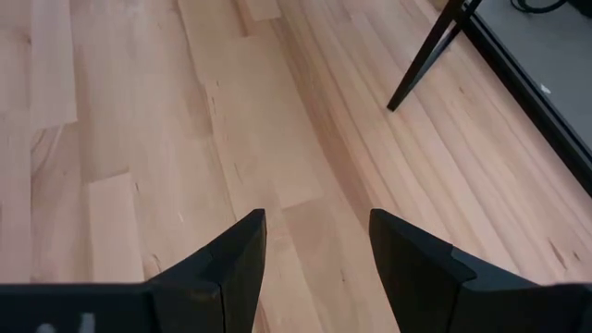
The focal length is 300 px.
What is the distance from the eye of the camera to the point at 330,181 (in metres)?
0.322

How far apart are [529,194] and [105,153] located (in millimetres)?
469

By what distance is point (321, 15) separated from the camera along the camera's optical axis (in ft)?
1.420

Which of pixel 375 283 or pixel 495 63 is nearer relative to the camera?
pixel 375 283

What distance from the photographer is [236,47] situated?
0.394 m

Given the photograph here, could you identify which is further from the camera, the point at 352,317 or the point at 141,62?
the point at 141,62

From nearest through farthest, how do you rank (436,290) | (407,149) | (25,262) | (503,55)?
(436,290) → (25,262) → (407,149) → (503,55)

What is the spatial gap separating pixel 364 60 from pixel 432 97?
100 millimetres

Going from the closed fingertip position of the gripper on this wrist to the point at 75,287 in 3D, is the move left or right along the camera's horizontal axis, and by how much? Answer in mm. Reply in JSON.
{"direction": "left", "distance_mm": 36}

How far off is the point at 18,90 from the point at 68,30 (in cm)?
10.3

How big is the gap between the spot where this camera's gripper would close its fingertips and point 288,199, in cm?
20.2

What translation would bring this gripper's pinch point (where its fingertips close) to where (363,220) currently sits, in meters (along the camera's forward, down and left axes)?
(0.198, 0.034, -0.061)

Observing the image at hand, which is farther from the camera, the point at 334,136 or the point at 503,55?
the point at 503,55

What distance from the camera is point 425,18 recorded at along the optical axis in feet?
1.467

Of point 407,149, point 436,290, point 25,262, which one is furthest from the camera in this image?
point 407,149

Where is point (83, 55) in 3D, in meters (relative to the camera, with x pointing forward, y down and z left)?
(0.369, -0.142, 0.261)

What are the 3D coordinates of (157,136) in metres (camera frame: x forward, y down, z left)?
(0.329, -0.036, 0.149)

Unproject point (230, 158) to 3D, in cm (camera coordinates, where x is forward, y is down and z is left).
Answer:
(32.4, -1.1, 6.8)

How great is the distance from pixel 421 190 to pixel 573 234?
170 millimetres

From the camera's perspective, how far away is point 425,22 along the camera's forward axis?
1.457 feet

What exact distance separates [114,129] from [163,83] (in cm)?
7.9

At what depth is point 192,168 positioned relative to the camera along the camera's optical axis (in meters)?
0.316

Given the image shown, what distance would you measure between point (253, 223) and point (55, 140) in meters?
0.337

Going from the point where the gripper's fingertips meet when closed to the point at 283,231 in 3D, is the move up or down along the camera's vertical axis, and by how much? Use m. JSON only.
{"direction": "down", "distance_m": 0.043}

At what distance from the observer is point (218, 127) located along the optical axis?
34.0 cm

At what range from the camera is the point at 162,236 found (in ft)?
0.932

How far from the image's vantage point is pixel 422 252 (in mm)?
71
